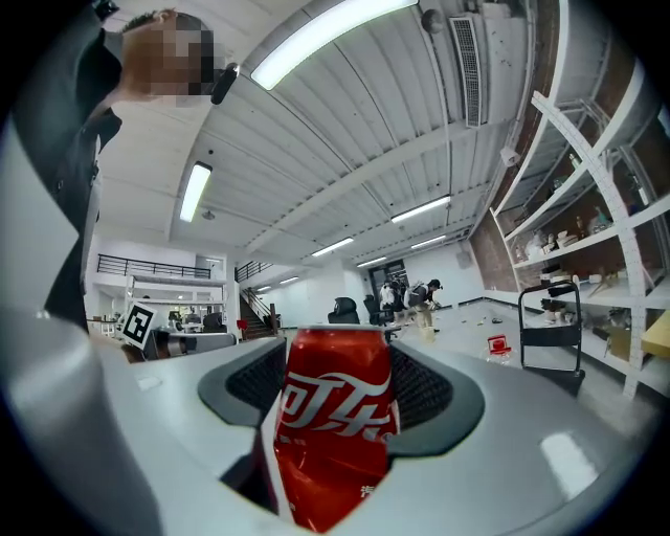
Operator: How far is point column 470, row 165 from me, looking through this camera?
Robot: 2.065 m
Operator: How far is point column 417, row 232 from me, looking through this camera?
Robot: 4.854 m
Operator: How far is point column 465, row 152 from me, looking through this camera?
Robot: 1.787 m
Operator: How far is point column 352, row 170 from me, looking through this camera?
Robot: 2.079 m
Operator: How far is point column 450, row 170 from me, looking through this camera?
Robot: 2.204 m
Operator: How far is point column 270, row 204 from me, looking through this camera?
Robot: 2.497 m
